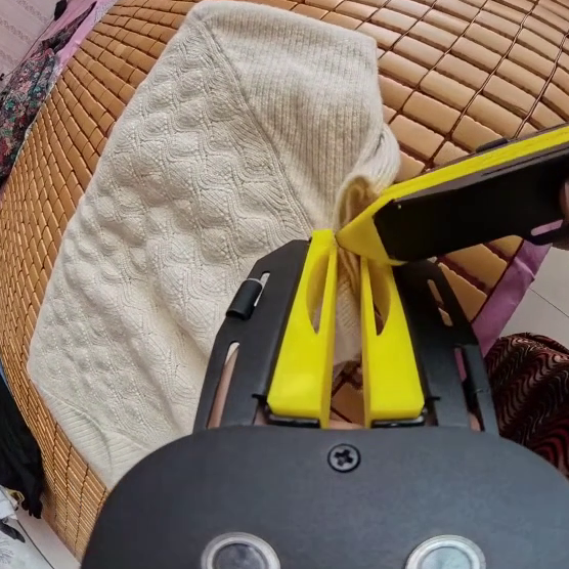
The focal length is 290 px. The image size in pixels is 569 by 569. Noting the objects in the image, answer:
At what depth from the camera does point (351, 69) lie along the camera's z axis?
0.588ft

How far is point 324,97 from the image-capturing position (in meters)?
0.183

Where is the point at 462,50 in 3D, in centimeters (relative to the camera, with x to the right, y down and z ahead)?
(14.9, -20.7, 16.5)

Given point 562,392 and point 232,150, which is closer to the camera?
point 232,150

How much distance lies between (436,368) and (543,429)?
431 mm

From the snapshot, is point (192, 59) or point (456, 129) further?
point (192, 59)

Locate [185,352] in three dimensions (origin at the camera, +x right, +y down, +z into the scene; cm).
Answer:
(-9.1, 6.3, 26.1)

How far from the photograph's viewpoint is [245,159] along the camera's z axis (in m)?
0.225

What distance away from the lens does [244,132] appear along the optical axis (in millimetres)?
219

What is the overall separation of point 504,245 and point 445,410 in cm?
16.8

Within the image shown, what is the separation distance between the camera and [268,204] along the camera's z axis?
0.738 ft

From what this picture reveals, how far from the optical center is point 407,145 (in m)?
0.189

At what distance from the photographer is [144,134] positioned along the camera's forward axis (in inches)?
9.34

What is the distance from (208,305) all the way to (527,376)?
0.546 metres

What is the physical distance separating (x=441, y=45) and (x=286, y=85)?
15.3 centimetres

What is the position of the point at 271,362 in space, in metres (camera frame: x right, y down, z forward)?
(-0.004, 0.021, 0.077)

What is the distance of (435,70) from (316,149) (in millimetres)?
134

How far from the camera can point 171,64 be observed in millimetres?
219

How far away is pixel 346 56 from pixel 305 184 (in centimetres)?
11.3

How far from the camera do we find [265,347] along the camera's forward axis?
0.080 meters

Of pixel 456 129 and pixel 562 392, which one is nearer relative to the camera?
pixel 456 129

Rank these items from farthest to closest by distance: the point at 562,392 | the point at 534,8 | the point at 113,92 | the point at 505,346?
the point at 505,346, the point at 113,92, the point at 562,392, the point at 534,8

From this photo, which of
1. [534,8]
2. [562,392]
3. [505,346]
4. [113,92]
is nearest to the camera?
[534,8]
